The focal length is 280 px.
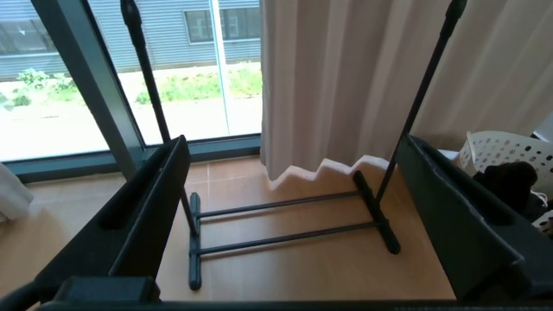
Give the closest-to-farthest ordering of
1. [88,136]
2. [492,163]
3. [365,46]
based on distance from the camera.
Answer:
1. [365,46]
2. [492,163]
3. [88,136]

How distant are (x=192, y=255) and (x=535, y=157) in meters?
1.38

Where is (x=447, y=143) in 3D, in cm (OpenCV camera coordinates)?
(82.5, -5.4, 132.9)

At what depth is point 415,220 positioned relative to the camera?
1.22 meters

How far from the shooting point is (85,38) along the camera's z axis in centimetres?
94.2

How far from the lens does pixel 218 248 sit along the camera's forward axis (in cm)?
113.8

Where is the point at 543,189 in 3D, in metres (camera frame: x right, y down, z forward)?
(1.052, 0.135, 1.091)

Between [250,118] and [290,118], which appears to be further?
[250,118]

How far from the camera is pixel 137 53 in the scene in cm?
66.7

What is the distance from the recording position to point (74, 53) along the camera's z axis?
91.3 cm

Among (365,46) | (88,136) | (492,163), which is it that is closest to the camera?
(365,46)

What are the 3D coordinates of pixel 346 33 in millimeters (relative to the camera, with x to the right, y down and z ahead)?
(255, -422, 974)

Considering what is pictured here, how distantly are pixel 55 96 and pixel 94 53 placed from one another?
41.6 centimetres

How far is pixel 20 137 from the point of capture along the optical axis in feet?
4.21

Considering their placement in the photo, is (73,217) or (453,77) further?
(73,217)

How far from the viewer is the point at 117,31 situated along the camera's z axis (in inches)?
41.51

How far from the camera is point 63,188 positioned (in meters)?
1.45

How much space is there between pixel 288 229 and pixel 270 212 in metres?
0.12

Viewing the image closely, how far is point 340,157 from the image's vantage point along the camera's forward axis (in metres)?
1.31

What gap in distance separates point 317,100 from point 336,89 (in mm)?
104

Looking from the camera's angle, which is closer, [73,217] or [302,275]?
[302,275]

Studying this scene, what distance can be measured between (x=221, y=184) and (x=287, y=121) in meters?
0.54

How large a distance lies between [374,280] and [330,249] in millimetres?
194
